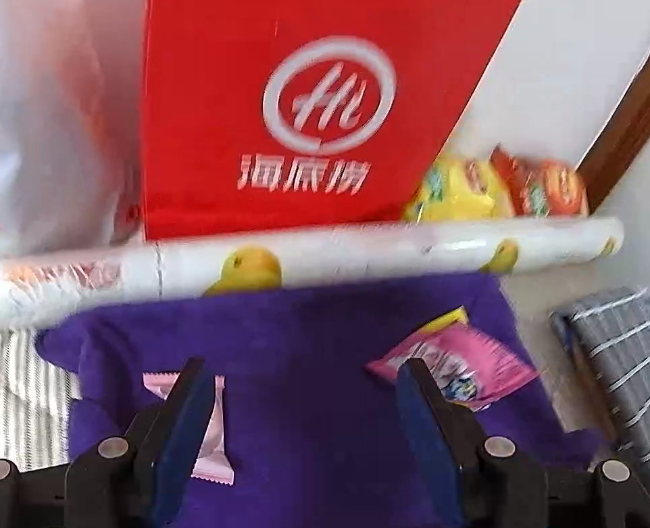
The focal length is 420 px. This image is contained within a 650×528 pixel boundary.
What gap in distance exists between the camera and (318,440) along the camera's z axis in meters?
0.260

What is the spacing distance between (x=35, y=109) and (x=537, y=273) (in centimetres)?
51.4

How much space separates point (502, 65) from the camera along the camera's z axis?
409 mm

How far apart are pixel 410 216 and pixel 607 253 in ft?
1.093

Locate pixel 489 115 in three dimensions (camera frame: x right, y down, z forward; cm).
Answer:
(20.7, -18.4, 46.8)

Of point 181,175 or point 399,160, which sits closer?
point 181,175

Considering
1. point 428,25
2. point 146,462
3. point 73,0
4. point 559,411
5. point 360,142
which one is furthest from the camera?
point 559,411

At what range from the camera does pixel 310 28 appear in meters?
0.197

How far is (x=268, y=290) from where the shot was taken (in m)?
0.280

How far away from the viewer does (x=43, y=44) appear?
0.149m

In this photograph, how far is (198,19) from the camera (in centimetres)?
17.3

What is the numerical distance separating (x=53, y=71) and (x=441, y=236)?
1.000 ft

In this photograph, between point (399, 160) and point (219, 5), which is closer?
point (219, 5)

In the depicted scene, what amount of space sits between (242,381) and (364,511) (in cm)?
12.1

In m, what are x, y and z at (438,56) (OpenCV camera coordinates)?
(0.073, -0.132, 0.234)

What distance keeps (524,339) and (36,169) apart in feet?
1.428

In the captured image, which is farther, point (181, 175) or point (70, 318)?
point (181, 175)

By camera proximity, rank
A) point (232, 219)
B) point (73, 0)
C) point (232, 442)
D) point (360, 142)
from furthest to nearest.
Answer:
point (232, 219) > point (360, 142) > point (232, 442) > point (73, 0)

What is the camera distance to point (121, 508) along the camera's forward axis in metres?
0.060

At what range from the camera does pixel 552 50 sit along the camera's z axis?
16.02 inches

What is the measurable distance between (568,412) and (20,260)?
1.562 ft

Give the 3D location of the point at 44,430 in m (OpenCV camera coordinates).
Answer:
(-0.178, 0.107, 0.205)

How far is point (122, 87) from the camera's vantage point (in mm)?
275
